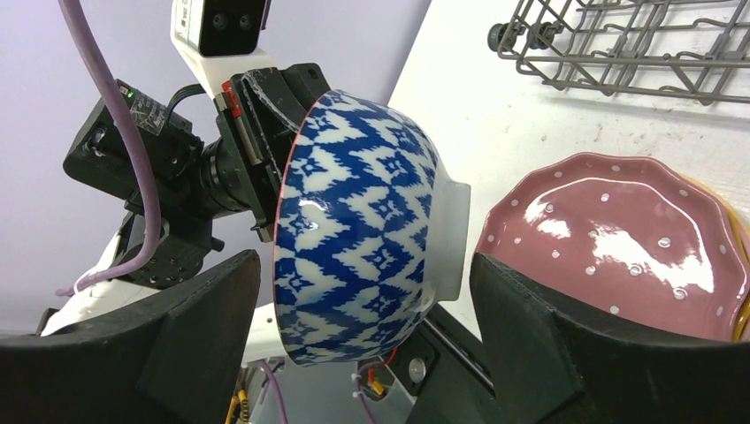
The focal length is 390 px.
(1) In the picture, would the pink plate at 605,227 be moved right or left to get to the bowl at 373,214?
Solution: Left
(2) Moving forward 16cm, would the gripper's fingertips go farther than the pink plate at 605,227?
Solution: Yes
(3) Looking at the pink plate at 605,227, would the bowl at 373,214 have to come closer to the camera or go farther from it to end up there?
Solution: Farther
